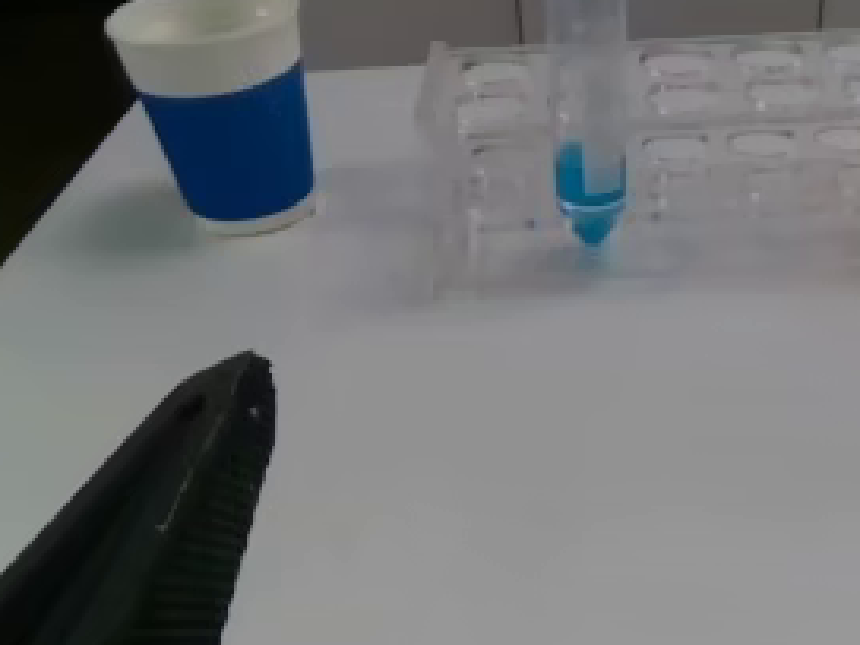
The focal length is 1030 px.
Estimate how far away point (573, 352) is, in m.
0.381
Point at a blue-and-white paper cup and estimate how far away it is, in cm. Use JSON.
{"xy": [210, 42], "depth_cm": 39.5}
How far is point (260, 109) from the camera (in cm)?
42.4
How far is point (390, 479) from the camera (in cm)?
33.4
